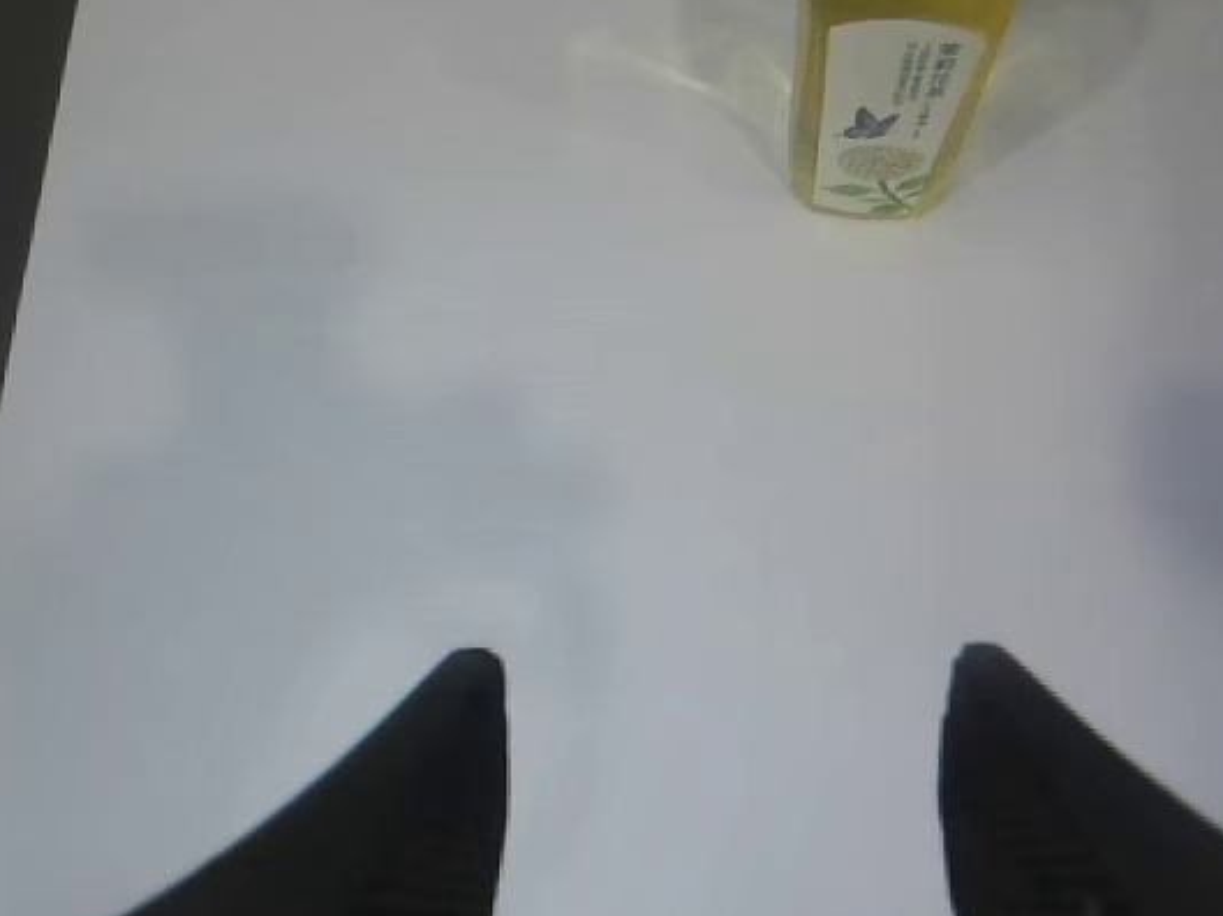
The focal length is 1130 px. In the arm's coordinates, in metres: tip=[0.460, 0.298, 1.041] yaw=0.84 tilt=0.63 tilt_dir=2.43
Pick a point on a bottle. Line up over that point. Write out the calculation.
Bottle: pixel (898, 70)
Going straight down, the gripper lands at: (719, 732)
Offset right in the picture ≈ 0.051 m
Offset up in the picture ≈ 0.187 m
Picture right, in the arm's axes = (cos(yaw), sin(yaw)) = (cos(0.84), sin(0.84)) = (0.667, 0.745)
Picture up, in the arm's axes = (-sin(yaw), cos(yaw)) = (-0.745, 0.667)
Move = offset right × picture right + offset up × picture up = 0.051 × (0.667, 0.745) + 0.187 × (-0.745, 0.667) = (-0.105, 0.163) m
New position = tip + move = (0.460, 0.298) + (-0.105, 0.163) = (0.355, 0.461) m
Distance to move = √((-0.105)² + 0.163²) = 0.194 m
Lined up to begin with (within 0.02 m)? 0.194 ≥ 0.02, so no
